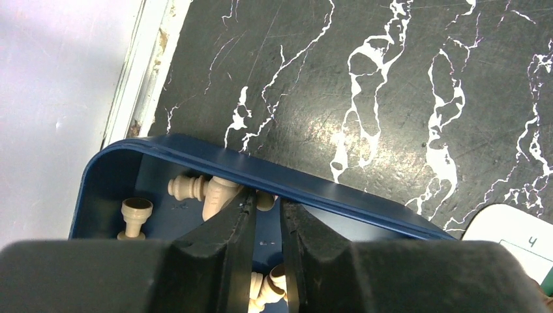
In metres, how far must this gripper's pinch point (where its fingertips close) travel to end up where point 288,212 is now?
0.046

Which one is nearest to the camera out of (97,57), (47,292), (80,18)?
(47,292)

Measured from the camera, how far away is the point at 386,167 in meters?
0.172

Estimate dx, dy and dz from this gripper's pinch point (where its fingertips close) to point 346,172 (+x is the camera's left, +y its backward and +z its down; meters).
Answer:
(-0.049, -0.024, -0.010)

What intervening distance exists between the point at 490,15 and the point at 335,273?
194mm

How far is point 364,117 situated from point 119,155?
0.137 m

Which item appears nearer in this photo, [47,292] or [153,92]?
[47,292]

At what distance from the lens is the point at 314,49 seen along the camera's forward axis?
0.165 meters

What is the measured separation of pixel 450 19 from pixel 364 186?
0.109 m

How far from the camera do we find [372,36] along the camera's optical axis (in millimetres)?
163

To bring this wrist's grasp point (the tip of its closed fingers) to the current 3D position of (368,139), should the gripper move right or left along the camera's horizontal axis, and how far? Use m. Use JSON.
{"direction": "right", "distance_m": 0.061}

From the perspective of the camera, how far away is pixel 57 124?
17.0 cm

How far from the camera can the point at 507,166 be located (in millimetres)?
170

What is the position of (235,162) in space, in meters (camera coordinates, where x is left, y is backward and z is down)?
(0.017, -0.133, 0.002)

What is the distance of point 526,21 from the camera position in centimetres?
16.0

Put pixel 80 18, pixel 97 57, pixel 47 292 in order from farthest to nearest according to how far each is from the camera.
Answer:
pixel 97 57
pixel 80 18
pixel 47 292

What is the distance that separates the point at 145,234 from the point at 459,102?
210mm

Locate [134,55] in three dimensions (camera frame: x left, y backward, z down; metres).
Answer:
(0.091, -0.185, -0.069)

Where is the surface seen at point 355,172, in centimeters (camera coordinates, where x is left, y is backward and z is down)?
(-5.1, -17.3, 0.8)

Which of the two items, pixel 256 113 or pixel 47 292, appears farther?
pixel 256 113

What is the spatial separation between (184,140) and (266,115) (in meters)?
0.050

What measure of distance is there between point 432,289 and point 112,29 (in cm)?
21.3

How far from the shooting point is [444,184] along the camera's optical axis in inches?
6.79

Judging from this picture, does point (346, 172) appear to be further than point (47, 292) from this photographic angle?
Yes

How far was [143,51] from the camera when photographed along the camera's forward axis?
7.13 inches

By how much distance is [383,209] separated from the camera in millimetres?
135

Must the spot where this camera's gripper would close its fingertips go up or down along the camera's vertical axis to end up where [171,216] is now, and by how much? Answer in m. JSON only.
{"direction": "down", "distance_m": 0.019}
